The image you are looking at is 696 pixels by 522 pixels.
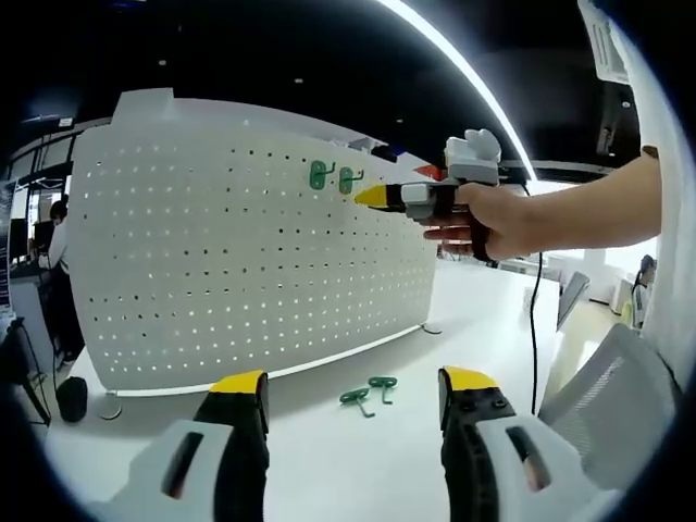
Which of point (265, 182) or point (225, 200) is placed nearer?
point (225, 200)

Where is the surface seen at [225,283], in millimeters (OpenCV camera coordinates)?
(-162, 23, 265)

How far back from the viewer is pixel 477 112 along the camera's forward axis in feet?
7.954

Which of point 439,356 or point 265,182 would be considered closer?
point 265,182

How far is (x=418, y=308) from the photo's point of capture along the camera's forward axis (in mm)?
544

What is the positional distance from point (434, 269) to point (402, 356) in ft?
0.791

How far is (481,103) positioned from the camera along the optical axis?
86.81 inches

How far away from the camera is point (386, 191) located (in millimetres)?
268

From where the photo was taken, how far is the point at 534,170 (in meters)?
3.373

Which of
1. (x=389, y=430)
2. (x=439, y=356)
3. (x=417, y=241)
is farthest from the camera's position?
(x=417, y=241)

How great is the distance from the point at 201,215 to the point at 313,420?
0.960ft

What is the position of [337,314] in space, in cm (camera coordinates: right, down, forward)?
(-2.3, 8.4, 38.8)

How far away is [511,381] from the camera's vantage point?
0.307 meters

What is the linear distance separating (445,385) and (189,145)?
0.331 meters

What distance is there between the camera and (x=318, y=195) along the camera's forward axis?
0.325m

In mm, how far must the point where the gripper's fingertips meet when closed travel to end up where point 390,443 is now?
191

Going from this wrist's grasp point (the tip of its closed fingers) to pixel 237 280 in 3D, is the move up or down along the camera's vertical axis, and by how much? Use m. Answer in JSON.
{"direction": "up", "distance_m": 0.032}

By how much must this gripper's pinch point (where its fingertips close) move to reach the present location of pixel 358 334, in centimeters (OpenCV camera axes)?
(1.6, 8.2, 30.4)

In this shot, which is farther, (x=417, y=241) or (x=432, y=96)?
(x=432, y=96)

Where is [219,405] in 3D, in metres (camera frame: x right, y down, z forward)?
(-0.051, 0.054, 0.067)

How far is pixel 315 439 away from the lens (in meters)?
0.213

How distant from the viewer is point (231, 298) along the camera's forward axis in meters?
0.273

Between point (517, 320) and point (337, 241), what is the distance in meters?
0.648

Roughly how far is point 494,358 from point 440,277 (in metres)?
0.846

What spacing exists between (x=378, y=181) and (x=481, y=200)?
217 mm

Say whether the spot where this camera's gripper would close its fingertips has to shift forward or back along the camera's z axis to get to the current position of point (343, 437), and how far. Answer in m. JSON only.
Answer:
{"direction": "forward", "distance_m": 0.097}

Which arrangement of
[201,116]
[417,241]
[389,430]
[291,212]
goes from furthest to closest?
[201,116], [417,241], [291,212], [389,430]
